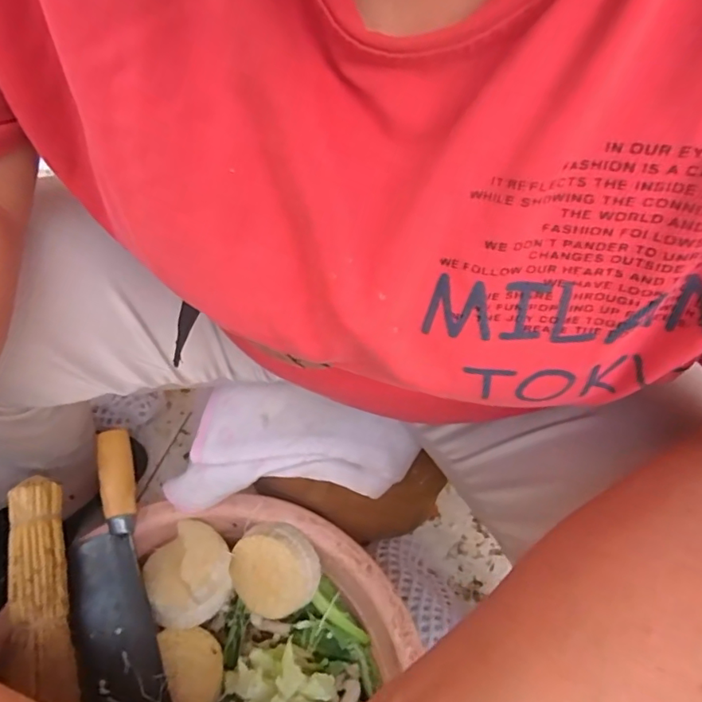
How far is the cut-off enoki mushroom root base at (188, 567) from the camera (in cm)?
48.5
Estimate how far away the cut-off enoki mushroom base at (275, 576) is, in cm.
49.7
